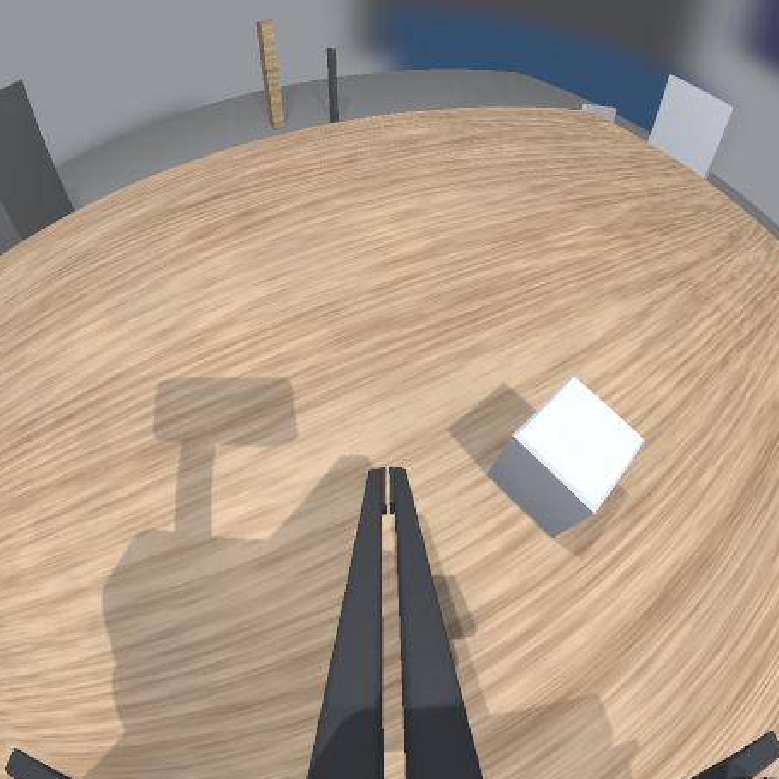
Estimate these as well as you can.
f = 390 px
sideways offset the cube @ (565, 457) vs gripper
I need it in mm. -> 56 millimetres right
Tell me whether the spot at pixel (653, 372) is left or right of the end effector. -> right
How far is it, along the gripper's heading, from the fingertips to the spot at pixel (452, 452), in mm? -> 30 millimetres
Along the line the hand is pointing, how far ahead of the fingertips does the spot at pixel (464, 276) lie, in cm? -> 11.9 centimetres
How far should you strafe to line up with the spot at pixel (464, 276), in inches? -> 1.8 inches right
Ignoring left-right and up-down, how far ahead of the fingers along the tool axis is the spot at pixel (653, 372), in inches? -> 2.5 inches
